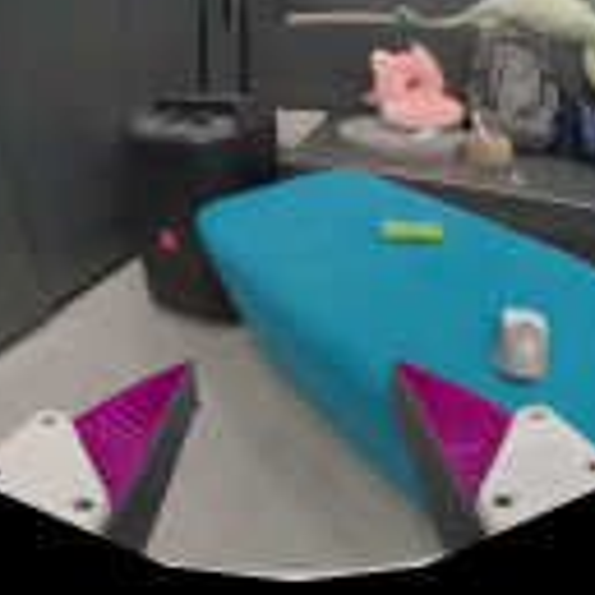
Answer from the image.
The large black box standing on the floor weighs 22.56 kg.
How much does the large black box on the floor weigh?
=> The large black box weighs 22.56 kg.
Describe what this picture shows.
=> A gripper with two fingers faces a padded surface holding two small objects, with a large black box, a soft toy and a backpack behind it.
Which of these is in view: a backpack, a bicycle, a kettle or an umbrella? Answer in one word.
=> Backpack
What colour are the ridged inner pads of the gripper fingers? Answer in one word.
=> Magenta
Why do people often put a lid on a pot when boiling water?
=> A lid keeps the heat in, so the water boils sooner.
Depth comparison between the pink plush at pixel (412, 99) and the spot at (25, 246): which is farther?
=> The pink plush at pixel (412, 99).
